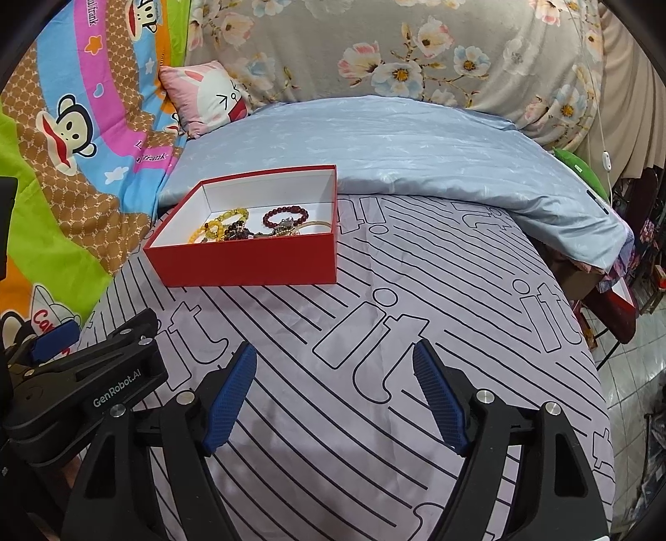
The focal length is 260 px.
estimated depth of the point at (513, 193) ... 14.7 in
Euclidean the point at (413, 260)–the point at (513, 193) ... 11.1 in
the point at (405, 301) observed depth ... 10.1 in
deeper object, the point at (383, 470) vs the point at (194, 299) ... the point at (194, 299)
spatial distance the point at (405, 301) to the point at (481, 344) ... 3.5 in
